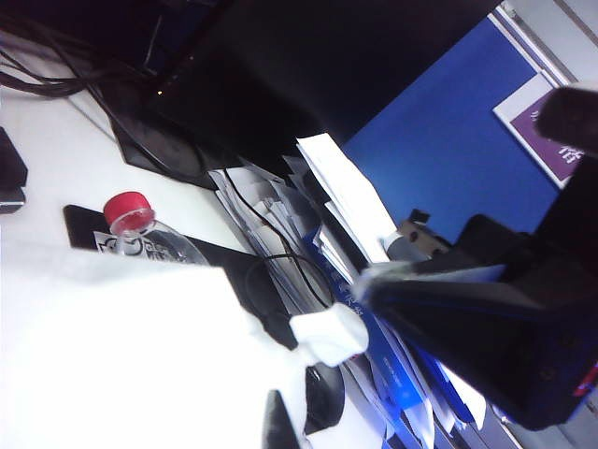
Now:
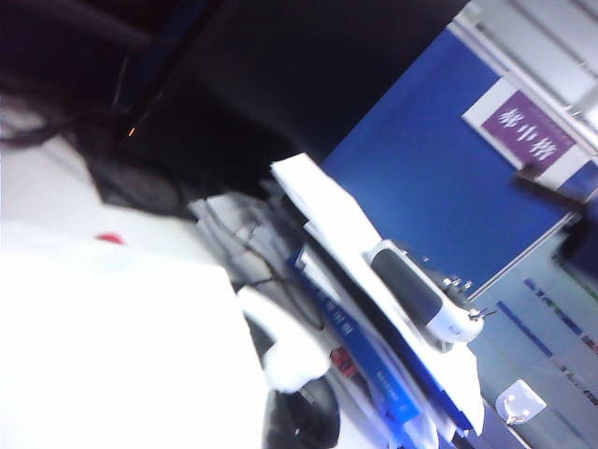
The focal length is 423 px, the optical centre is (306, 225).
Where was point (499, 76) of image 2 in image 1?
[534, 72]
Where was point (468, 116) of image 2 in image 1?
[499, 110]
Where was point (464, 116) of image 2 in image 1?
[495, 110]
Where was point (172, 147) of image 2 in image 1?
[198, 113]
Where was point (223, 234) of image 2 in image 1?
[241, 206]
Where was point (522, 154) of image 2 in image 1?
[551, 155]
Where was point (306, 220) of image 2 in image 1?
[328, 198]
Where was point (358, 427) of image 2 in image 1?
[359, 409]
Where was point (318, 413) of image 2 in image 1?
[324, 391]
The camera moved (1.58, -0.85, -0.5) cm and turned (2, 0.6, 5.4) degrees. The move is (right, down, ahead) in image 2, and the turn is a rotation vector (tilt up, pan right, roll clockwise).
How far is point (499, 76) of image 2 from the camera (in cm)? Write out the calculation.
In image 1: (534, 72)
Lens distortion: small
Corrected for the turn = (534, 72) rotated by (-2, -0.6, -5.4) degrees = (511, 69)
Disparity in x = 511 - 499 = 12 px
Pixels from centre = 511 - 306 = 205 px
Depth = (focal length * move right - pixels from centre * move ahead) / disparity = (423 * 1.58 - 205 * (-0.5)) / 12 = (668.34 - (-102.5)) / 12 = 770.84 / 12 = 64.2 cm
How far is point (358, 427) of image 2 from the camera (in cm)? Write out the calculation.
In image 1: (359, 409)
Lens distortion: small
Corrected for the turn = (359, 409) rotated by (-2, -0.6, -5.4) degrees = (373, 421)
Disparity in x = 373 - 358 = 15 px
Pixels from centre = 373 - 306 = 67 px
Depth = (focal length * move right - pixels from centre * move ahead) / disparity = (423 * 1.58 - 67 * (-0.5)) / 15 = (668.34 - (-33.5)) / 15 = 701.84 / 15 = 46.8 cm
